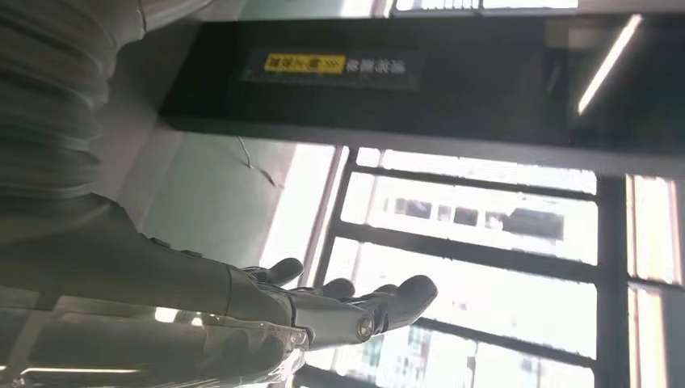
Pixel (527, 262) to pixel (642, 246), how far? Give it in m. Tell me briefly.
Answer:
The distance is about 0.50m.
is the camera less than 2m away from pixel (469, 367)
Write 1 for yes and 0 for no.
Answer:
1
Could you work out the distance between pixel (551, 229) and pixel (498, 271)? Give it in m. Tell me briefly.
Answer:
0.35m
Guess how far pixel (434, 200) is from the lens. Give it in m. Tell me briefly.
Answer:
I'd estimate 1.97m.
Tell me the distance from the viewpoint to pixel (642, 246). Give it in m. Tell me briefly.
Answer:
Somewhere near 1.61m.
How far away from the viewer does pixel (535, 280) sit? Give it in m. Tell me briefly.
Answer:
The depth is 1.67m.
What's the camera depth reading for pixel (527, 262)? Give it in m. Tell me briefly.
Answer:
About 1.72m from the camera.
